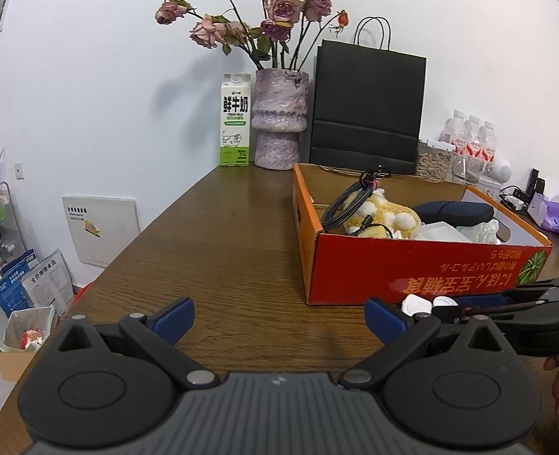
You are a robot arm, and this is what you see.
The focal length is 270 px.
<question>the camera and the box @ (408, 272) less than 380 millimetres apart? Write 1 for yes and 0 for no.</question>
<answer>1</answer>
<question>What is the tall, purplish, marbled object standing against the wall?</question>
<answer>A vase</answer>
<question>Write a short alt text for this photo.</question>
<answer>A robot gripper reaches over a dark wooden table holding a red box of odds and ends, a vase of flowers and a black bag.</answer>
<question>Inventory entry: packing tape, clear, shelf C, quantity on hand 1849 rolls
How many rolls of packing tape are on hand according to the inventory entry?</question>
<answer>1849 rolls</answer>
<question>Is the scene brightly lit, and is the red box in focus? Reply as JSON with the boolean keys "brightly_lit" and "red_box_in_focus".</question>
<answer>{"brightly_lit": true, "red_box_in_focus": true}</answer>
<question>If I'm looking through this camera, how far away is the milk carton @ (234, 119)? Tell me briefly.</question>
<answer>The distance between the lens and the milk carton @ (234, 119) is 599 millimetres.</answer>
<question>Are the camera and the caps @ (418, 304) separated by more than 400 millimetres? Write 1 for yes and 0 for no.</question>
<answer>0</answer>
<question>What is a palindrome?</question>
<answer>A palindrome is a word or phrase that reads the same forwards and backwards, such as "level".</answer>
